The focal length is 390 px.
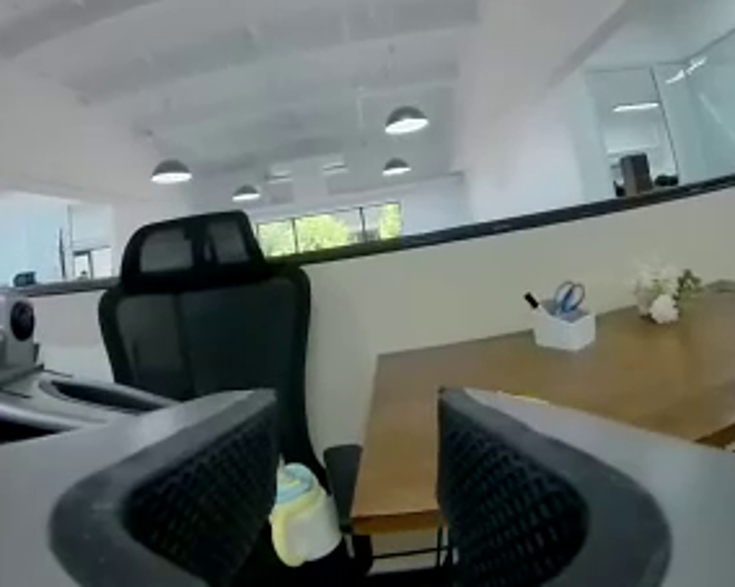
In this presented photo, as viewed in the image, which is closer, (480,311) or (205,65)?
(480,311)

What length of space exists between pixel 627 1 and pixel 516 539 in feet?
9.39

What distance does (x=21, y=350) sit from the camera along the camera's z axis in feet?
0.47

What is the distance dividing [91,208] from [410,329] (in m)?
5.51

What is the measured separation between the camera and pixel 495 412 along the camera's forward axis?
0.09 metres

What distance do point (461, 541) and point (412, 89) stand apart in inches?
236.54

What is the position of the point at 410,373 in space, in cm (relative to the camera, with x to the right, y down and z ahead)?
(9.1, 17.4, 85.8)

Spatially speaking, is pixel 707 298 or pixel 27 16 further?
pixel 27 16

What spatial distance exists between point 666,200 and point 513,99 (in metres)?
3.54

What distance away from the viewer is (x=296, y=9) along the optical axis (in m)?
3.30

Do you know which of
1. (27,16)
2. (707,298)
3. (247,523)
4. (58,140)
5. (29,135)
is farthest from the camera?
(58,140)

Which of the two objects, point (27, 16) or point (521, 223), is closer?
point (521, 223)

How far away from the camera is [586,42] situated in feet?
7.48

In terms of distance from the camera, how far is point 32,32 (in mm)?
2649

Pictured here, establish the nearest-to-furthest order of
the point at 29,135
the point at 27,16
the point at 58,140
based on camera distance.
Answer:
the point at 27,16 → the point at 29,135 → the point at 58,140

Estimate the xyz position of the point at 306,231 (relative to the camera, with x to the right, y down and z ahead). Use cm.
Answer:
(-96.5, -96.4, 609.2)

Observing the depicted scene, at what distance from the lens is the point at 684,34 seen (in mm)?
2773

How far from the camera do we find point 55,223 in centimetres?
446.9

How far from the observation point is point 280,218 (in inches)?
239.03

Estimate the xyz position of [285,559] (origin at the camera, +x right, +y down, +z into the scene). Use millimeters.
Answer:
(-143, 498, 682)

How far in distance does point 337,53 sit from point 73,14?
303.7 cm

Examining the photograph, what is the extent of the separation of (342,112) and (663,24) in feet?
14.58

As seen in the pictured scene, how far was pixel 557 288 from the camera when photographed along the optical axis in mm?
988
